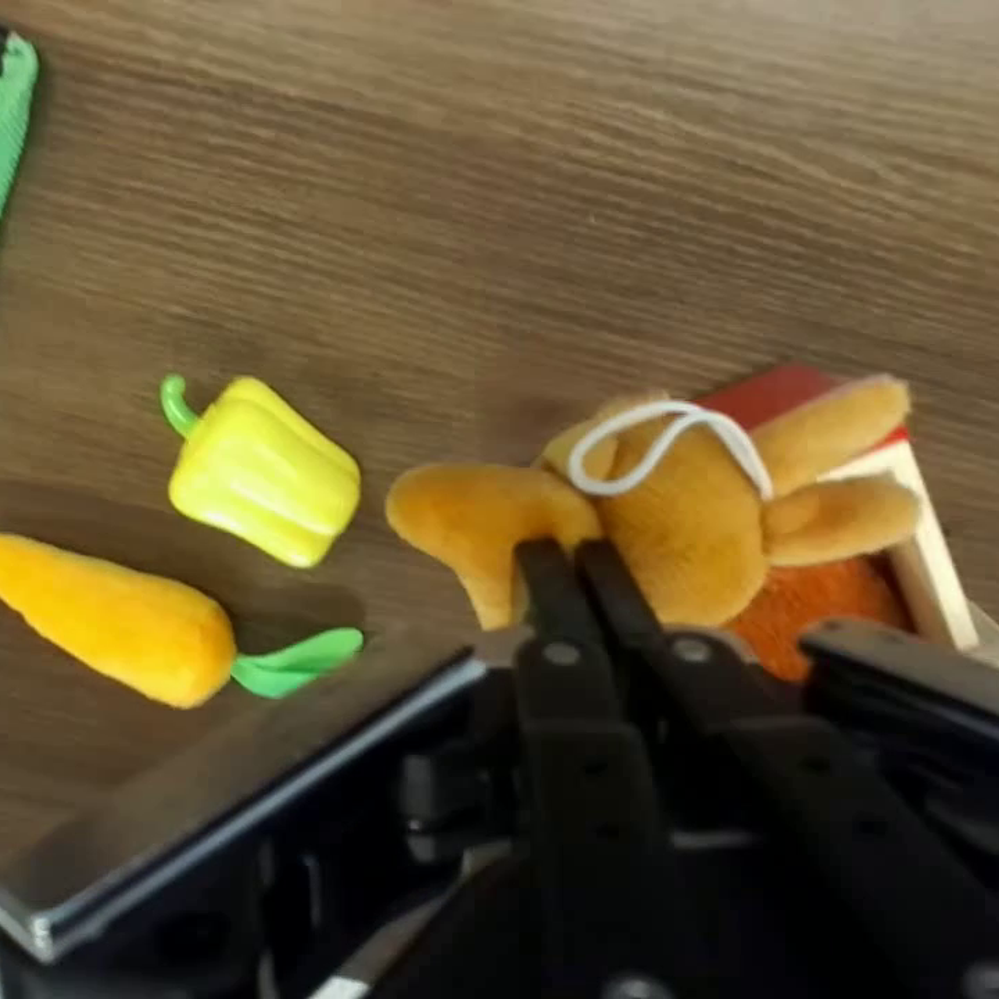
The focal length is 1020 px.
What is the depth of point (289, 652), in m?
0.39
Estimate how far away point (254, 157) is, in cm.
33.8
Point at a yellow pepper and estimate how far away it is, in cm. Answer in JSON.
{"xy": [262, 483], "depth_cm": 33.6}
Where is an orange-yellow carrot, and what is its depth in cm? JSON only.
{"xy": [126, 619], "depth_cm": 36.5}
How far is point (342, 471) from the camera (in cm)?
35.0
